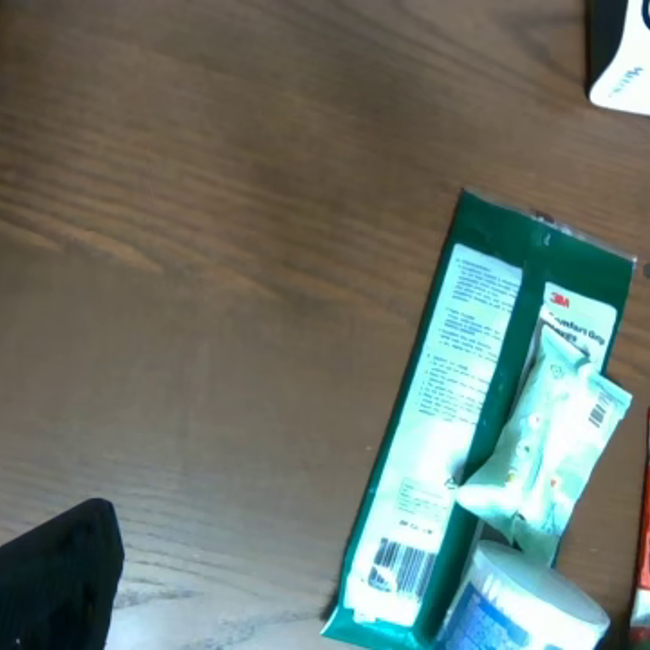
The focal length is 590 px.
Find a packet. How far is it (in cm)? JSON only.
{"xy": [524, 488], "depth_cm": 35.2}
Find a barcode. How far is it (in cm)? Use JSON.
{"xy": [399, 571], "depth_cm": 35.9}
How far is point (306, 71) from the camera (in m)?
0.404
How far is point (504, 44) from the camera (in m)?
0.444
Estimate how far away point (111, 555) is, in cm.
9.7
